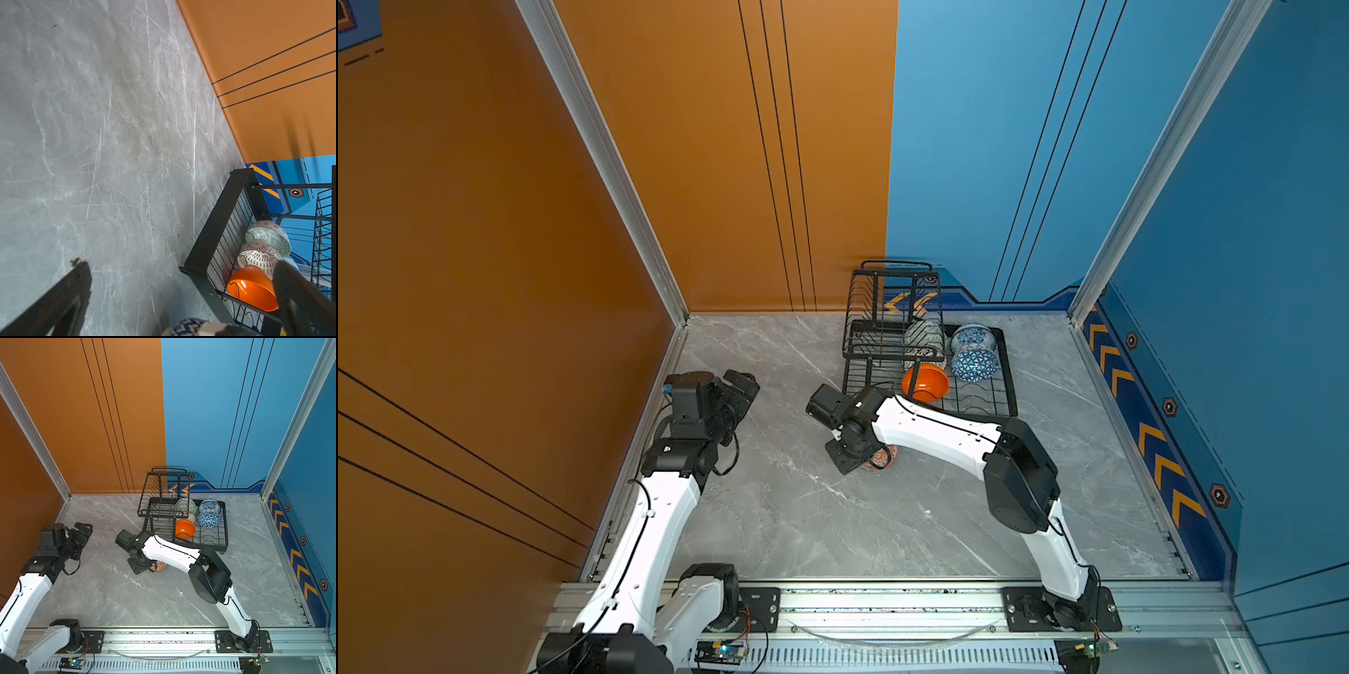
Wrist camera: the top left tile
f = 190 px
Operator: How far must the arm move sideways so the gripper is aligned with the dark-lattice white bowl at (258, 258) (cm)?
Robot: right: 18.5 cm
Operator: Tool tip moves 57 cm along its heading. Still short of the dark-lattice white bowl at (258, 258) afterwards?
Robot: no
